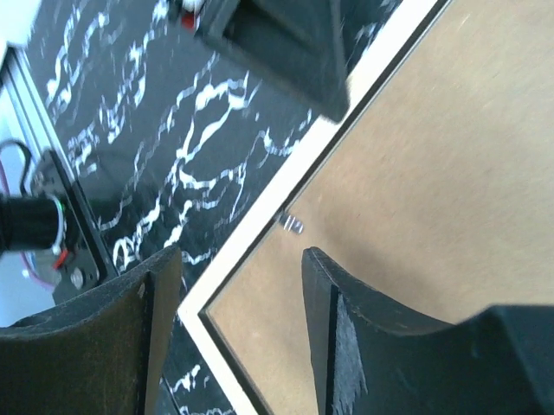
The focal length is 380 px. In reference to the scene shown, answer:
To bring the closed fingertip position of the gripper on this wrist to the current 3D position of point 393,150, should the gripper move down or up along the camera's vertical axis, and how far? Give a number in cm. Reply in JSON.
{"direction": "up", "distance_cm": 4.8}

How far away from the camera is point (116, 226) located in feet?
1.171

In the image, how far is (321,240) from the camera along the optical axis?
215 millimetres

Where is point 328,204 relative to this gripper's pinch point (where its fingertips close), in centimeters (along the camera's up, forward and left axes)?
(2.1, 6.5, -4.4)

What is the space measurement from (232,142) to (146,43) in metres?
0.149

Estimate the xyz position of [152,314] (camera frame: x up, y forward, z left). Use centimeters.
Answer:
(-3.1, 10.5, 3.6)

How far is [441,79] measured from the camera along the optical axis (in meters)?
0.181

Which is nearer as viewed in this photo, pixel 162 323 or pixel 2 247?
pixel 162 323

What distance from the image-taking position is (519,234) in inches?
6.33

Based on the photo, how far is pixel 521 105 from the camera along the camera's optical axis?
0.163 meters

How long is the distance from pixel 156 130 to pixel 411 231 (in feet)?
0.767

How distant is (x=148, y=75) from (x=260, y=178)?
0.165 m

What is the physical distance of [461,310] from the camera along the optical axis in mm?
172

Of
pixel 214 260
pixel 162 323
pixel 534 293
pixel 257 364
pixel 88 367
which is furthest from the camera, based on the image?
pixel 214 260

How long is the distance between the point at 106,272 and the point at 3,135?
35.3cm

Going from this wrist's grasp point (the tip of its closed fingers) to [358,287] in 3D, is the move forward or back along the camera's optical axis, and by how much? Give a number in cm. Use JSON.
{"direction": "back", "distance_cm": 4.9}

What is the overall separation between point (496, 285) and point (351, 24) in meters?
0.158

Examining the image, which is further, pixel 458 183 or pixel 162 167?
pixel 162 167

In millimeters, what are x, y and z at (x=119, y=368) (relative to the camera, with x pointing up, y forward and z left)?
(-36, 80, 35)

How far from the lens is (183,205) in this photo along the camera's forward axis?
0.300m

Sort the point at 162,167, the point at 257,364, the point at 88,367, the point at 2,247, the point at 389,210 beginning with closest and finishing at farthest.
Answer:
the point at 88,367, the point at 389,210, the point at 257,364, the point at 162,167, the point at 2,247

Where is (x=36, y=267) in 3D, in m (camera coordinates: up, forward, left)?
(-0.076, 0.455, 0.304)

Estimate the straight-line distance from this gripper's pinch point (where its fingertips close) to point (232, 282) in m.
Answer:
0.113

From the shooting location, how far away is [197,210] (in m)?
0.289

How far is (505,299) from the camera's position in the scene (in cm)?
16.3

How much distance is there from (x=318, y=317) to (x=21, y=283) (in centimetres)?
53.0

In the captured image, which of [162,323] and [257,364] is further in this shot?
[257,364]
